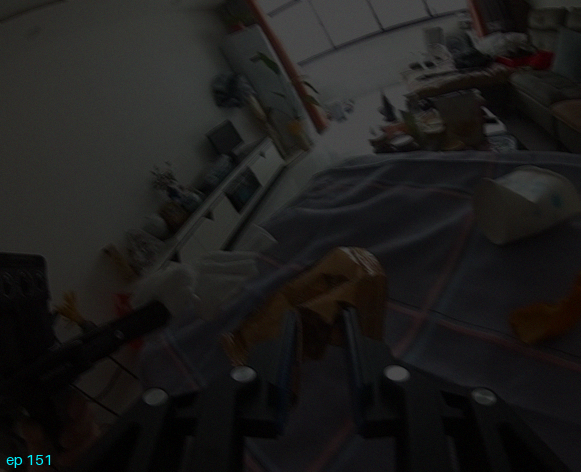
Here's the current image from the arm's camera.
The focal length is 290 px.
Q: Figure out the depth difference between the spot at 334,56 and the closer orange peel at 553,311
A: 3.79 m
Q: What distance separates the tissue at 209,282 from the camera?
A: 0.21 m
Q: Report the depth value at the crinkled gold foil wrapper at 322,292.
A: 0.14 m
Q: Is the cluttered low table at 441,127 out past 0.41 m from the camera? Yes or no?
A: Yes
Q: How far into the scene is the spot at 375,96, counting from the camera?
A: 3.71 m
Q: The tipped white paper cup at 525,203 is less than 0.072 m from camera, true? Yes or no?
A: No
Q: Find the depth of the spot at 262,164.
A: 2.61 m
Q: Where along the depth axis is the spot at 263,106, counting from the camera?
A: 3.00 m
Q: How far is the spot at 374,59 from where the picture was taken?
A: 3.70 m
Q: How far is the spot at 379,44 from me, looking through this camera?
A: 3.54 m
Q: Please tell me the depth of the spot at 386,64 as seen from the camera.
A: 3.65 m
